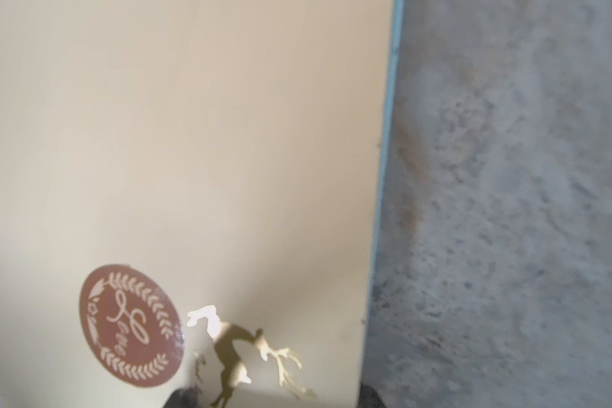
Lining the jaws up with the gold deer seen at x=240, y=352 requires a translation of 0.3 in left and 0.5 in up.
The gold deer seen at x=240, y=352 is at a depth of 3.6 in.
